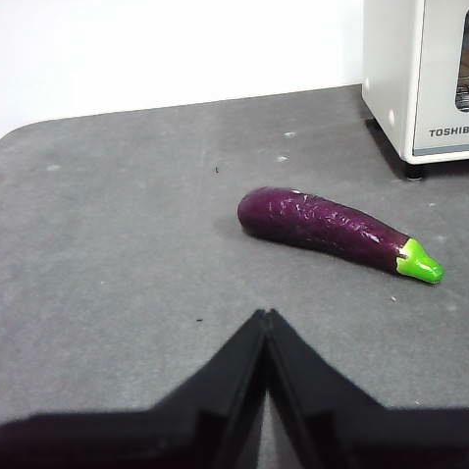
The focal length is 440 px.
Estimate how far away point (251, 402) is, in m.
0.095
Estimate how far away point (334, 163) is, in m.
0.493
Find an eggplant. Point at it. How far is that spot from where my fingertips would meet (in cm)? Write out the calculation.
Where the fingertips would meet: pixel (269, 341), depth: about 12.3 cm
Eggplant: pixel (287, 216), depth: about 35.0 cm
Forward = object depth - fingertip depth = 35.0 - 12.3 = 22.7 cm
Right of the fingertips: about 1.7 cm
Down from the fingertips: about -4.4 cm
Distance = sqrt(forward^2 + right^2 + down^2) = sqrt(22.7^2 + 1.7^2 + (-4.4)^2) = 23.2 cm
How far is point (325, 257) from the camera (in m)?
0.350
